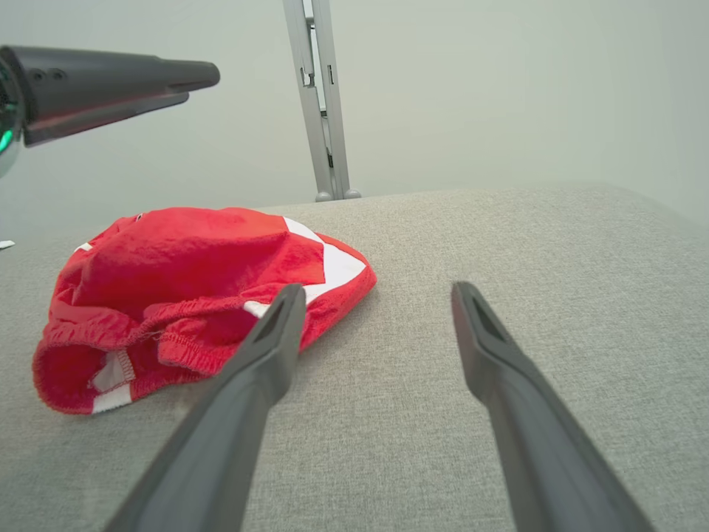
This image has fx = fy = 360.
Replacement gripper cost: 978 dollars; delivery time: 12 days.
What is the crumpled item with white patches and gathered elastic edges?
It is a piece of clothing that looks like a pair of shorts.
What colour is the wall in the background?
The wall is a pale off-white.
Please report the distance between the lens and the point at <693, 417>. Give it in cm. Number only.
19.4
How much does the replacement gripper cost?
The replacement gripper costs 978 dollars.
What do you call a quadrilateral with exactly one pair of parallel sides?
A trapezoid (or trapezium)
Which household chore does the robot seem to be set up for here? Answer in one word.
Folding
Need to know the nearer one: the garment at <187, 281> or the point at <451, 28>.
garment at <187, 281>
